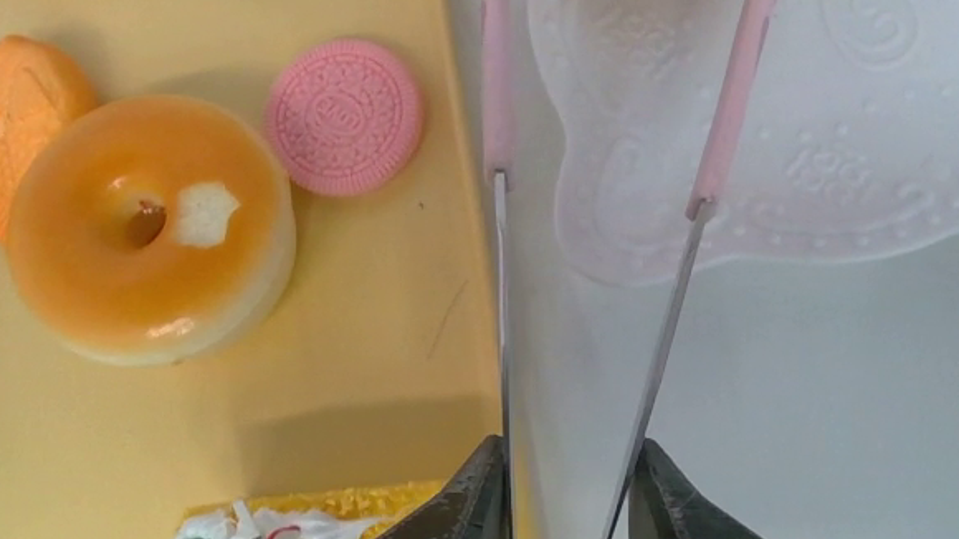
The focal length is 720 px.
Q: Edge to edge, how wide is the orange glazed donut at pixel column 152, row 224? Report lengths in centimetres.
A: 6.7 centimetres
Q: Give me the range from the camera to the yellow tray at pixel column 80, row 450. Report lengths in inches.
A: 7.7 inches
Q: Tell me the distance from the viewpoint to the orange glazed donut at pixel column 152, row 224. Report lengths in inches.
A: 6.7 inches
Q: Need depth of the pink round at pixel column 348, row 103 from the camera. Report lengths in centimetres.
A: 19.3 centimetres
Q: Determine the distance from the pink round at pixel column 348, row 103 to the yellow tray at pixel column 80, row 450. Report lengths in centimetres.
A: 12.1 centimetres
